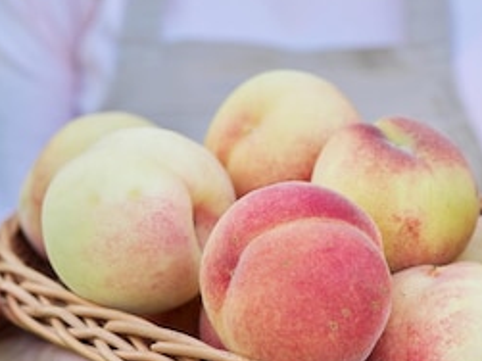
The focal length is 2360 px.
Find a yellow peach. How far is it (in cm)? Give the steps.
Pixel: (135, 217)
Edges: (75, 292), (196, 143)
Size in pixels = sqrt((196 - 75)^2 + (292 - 143)^2) = 192 px
Physical size: about 8.5 cm
Distance = focal length * physical size / size in pixels = 2360 * 8.5 / 192 = 104.5 cm
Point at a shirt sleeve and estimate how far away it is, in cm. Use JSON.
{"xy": [2, 60], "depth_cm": 128.7}
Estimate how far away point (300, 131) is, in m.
1.084
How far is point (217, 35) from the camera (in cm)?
132.5
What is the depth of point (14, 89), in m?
1.284
